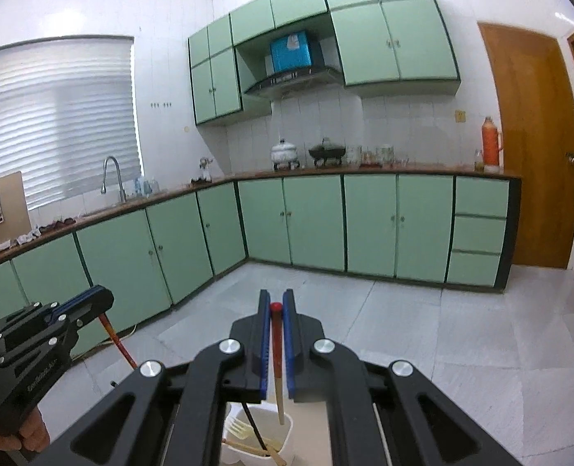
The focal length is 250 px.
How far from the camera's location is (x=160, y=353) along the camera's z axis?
116.9 cm

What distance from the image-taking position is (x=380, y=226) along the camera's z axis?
5.145 feet

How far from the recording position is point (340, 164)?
1861 mm

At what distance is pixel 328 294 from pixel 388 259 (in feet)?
1.55

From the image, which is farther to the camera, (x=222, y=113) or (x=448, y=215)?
(x=222, y=113)

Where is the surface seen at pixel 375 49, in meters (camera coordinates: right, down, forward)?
(0.589, -1.189, 1.251)

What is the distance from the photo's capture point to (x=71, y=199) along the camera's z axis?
134.7 cm

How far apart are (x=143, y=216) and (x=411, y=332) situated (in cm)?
168.1

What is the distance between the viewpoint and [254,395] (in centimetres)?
6.3

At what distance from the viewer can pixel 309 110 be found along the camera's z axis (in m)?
2.09

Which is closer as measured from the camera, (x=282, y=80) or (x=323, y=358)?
(x=323, y=358)

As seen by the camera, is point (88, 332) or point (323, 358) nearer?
point (323, 358)

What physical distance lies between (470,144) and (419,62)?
0.77 meters

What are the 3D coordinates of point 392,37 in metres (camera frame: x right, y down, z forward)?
(0.694, -1.256, 1.155)

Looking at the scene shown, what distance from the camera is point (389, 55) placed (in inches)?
48.22

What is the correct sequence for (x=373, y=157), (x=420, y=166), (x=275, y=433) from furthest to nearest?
(x=373, y=157)
(x=420, y=166)
(x=275, y=433)

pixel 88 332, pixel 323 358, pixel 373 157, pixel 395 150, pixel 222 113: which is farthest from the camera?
pixel 222 113

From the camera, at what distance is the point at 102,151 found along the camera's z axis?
5.000 ft

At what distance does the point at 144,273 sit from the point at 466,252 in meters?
2.03

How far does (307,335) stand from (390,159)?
64.89 inches

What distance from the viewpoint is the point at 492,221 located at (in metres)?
1.14

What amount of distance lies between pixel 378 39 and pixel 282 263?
1.91m

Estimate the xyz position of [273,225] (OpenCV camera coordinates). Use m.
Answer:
(-0.106, -0.061, 2.038)
